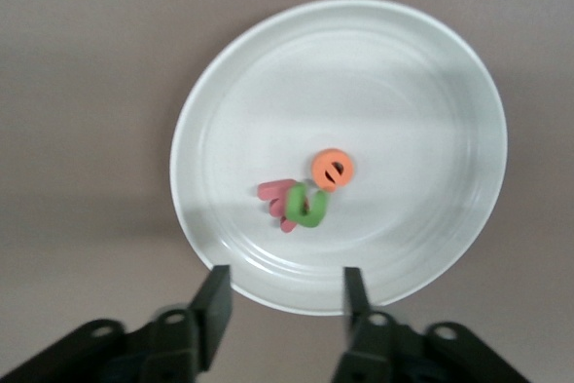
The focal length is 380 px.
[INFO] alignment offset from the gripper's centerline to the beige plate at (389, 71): Right 5.6 cm / up 9.9 cm.
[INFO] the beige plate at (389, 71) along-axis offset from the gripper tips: 6.8 cm.
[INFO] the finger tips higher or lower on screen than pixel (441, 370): Higher.
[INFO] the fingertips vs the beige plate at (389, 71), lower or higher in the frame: Lower.
